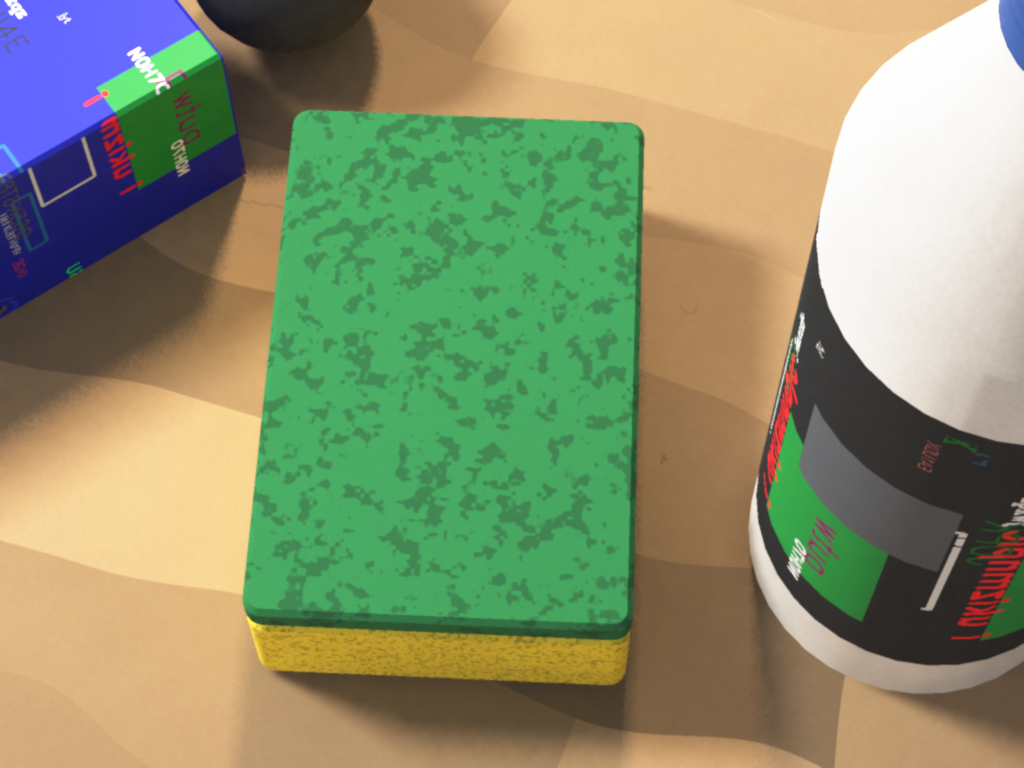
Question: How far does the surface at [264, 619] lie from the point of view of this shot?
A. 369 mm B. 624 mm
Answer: A

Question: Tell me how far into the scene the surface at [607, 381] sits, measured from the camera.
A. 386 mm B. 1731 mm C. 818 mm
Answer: A

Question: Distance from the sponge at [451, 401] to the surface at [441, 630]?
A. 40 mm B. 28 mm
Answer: A

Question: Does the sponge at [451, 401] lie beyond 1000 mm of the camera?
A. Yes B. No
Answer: B

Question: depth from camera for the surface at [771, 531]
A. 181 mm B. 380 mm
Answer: B

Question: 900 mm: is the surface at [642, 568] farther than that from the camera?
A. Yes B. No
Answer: B

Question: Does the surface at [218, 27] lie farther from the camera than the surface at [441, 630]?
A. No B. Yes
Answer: B

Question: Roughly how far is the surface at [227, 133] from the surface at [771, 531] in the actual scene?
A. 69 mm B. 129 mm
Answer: B

